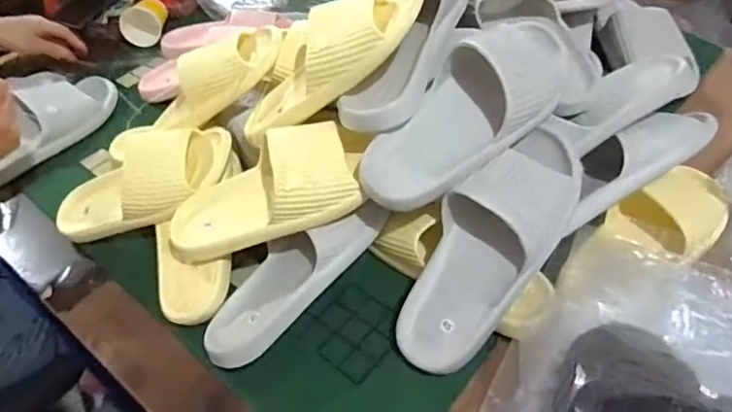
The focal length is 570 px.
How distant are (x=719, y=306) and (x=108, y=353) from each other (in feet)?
2.061

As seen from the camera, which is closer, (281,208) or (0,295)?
(281,208)

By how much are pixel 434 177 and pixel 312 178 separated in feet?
0.393

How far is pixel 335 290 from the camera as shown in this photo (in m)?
0.662

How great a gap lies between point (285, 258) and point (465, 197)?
207 millimetres

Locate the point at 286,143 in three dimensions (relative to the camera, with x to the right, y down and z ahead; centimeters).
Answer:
(-8.0, -6.3, 57.7)

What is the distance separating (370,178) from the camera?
559 millimetres

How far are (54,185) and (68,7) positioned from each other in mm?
435

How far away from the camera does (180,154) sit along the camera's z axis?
667 millimetres

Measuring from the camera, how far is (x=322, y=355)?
579mm

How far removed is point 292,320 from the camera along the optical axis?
56.9 cm

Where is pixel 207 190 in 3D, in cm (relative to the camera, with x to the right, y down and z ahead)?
(-17.5, -1.7, 63.1)

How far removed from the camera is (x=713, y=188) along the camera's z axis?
64.5cm

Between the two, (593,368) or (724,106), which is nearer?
(593,368)

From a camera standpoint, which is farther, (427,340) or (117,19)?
(117,19)

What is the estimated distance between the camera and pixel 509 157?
1.886ft

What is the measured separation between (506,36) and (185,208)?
38.3 centimetres

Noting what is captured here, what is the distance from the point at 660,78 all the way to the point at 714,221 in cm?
16.6

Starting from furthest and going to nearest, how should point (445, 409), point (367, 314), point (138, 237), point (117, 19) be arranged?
point (117, 19) → point (138, 237) → point (367, 314) → point (445, 409)

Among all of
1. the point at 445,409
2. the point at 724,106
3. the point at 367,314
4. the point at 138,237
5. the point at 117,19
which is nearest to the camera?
the point at 445,409

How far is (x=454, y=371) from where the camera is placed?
54.2 cm

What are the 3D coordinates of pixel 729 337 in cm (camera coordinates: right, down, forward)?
(34.0, 12.3, 53.3)

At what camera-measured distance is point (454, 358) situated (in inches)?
21.34
